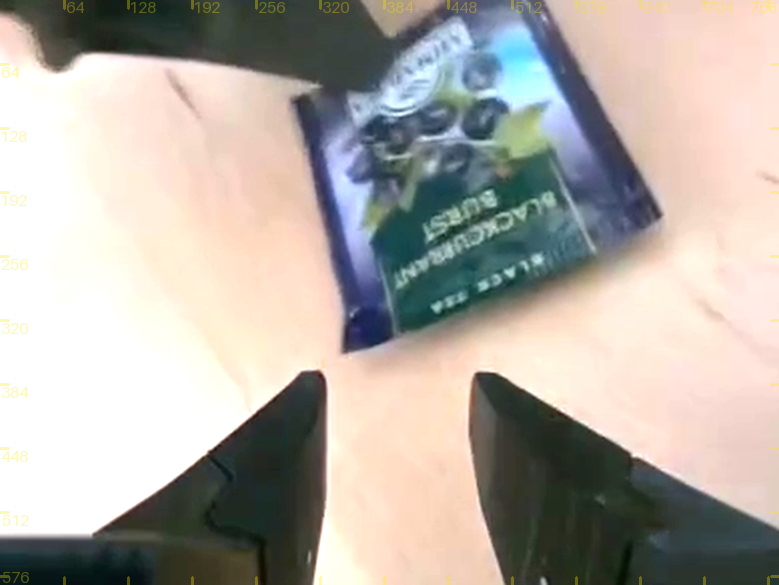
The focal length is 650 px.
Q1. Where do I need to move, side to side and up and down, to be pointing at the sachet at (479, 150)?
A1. right by 0.02 metres, then up by 0.04 metres

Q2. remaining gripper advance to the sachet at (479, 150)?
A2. roughly 0.05 metres

